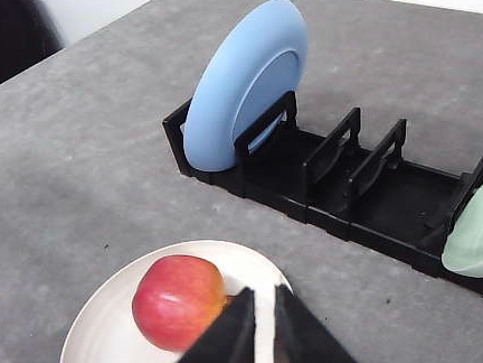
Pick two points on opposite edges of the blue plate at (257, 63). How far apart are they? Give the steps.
True size ≈ 18.2 cm
Edges: (186, 155), (299, 13)
Size in pixels = √((299 - 186)² + (155 - 13)²) = 181 px
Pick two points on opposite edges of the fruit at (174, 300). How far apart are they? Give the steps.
True size ≈ 7.6 cm
Edges: (144, 334), (210, 262)
Size in pixels = √((210 - 144)² + (334 - 262)²) = 98 px
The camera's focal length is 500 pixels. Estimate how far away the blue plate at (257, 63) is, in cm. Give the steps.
Depth = focal length · true size / size in pixels = 500 · 18.2 / 181 = 50.3 cm
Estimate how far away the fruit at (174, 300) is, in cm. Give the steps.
Depth = focal length · true size / size in pixels = 500 · 7.6 / 98 = 38.8 cm
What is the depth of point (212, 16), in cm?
93.0
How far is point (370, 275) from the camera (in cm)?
46.0
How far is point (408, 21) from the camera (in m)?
0.79
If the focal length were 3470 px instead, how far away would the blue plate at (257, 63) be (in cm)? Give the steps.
Depth = focal length · true size / size in pixels = 3470 · 18.2 / 181 = 348.9 cm
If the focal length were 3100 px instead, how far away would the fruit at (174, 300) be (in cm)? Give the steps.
Depth = focal length · true size / size in pixels = 3100 · 7.6 / 98 = 240.4 cm
